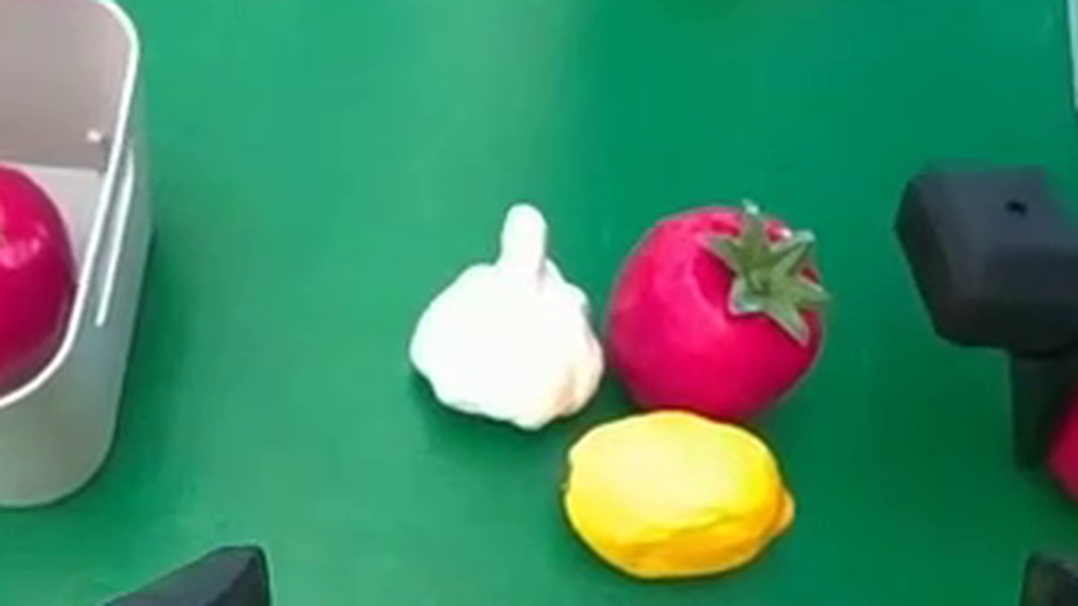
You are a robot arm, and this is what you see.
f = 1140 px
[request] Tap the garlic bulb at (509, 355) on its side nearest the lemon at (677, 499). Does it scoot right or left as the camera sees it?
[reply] left
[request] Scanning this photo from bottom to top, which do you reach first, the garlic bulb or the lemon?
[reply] the lemon
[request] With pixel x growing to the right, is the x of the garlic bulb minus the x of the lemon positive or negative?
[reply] negative
